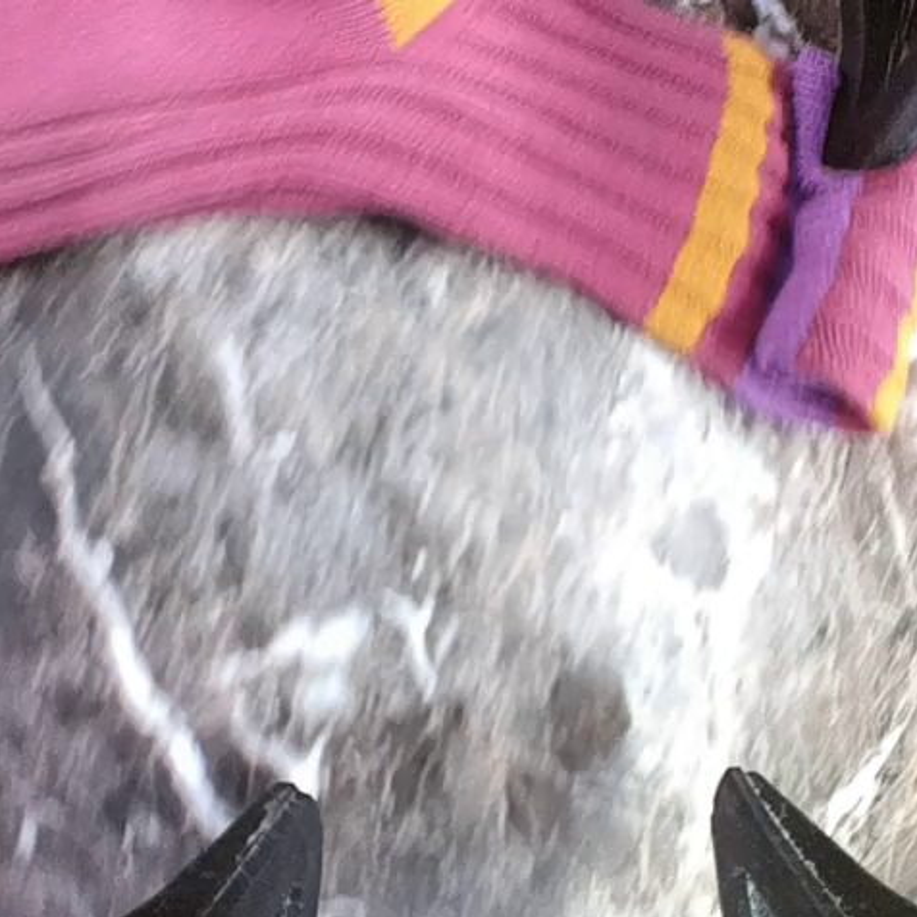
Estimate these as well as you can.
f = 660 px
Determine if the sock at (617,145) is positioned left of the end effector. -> no
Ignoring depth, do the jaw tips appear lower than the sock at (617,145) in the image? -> Yes.
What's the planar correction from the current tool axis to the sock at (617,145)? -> Go 17 millimetres right and 95 millimetres up.
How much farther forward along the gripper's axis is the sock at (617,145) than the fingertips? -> I'd say 54 millimetres.
